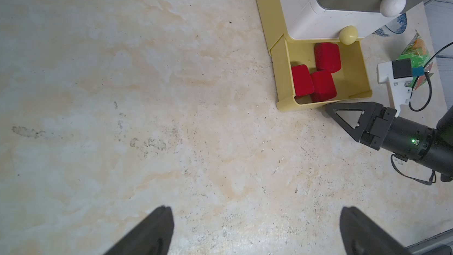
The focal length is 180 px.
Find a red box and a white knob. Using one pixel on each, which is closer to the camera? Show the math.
Red box: at (327, 55), depth ≈ 37.5 cm
White knob: at (392, 6), depth ≈ 23.9 cm
Comparison: 23.9 < 37.5
Closer: white knob
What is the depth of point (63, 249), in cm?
21.3
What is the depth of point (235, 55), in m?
0.34
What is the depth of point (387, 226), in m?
0.41
